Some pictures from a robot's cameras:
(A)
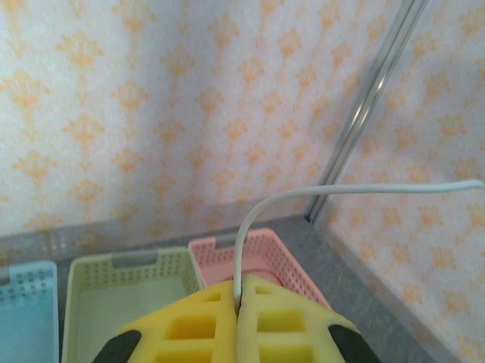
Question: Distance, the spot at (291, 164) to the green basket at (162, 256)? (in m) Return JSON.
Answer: {"value_m": 0.399}

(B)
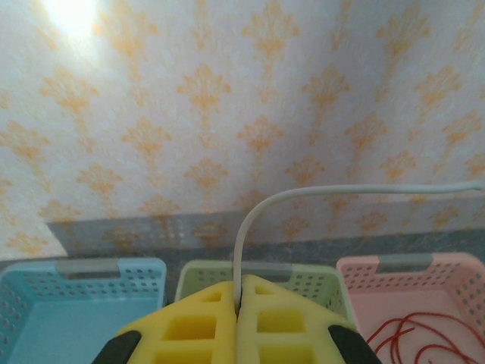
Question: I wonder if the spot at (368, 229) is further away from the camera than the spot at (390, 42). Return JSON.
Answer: {"value": true}

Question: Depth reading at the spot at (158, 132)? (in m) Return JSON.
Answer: {"value_m": 0.362}

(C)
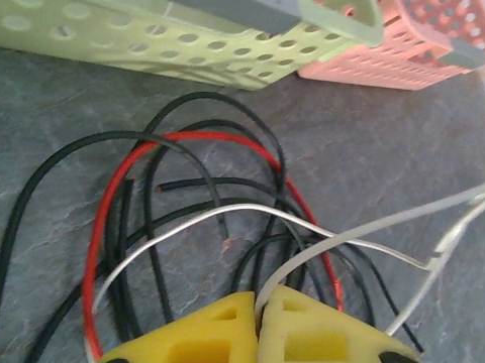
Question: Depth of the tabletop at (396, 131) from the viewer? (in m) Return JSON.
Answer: {"value_m": 0.343}

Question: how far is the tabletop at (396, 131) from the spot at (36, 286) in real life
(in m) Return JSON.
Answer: {"value_m": 0.300}

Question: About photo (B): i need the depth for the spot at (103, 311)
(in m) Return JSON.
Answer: {"value_m": 0.423}

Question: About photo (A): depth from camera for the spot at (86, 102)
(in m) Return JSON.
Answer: {"value_m": 0.456}

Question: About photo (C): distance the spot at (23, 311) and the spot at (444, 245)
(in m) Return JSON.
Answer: {"value_m": 0.308}

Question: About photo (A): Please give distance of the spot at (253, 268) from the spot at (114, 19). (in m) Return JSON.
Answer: {"value_m": 0.551}

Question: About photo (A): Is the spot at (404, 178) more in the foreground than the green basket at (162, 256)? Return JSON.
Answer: {"value": false}

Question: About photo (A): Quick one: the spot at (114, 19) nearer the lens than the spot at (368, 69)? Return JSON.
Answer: {"value": true}

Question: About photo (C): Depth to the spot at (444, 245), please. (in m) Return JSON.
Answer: {"value_m": 0.326}

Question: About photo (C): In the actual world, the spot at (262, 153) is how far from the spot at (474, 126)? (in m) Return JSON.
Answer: {"value_m": 0.398}

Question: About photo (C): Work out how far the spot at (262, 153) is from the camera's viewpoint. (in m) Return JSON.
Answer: {"value_m": 0.214}

